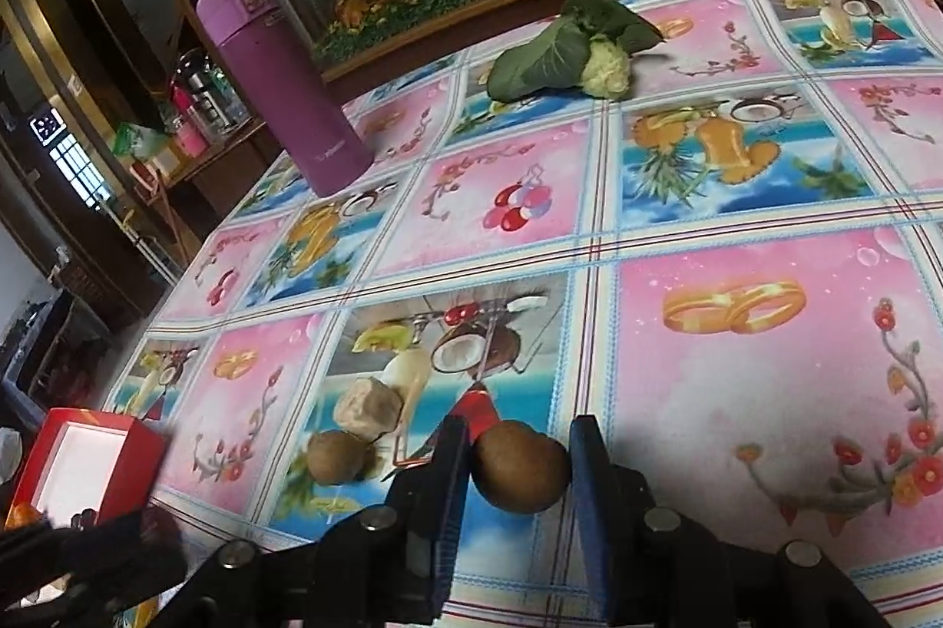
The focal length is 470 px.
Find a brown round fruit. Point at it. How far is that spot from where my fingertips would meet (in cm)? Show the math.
Where the fingertips would meet: pixel (519, 442), depth ≈ 12.9 cm
Brown round fruit: pixel (523, 470), depth ≈ 11.4 cm
Forward = object depth - fingertip depth = 11.4 - 12.9 = -1.5 cm
Right of the fingertips ≈ 0.1 cm
Down from the fingertips ≈ 0.3 cm
Total distance = √(forward² + right² + down²) = √((-1.5)² + 0.1² + 0.3²) = 1.5 cm
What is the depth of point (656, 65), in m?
0.318
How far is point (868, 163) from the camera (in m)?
0.173
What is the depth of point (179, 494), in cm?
20.8
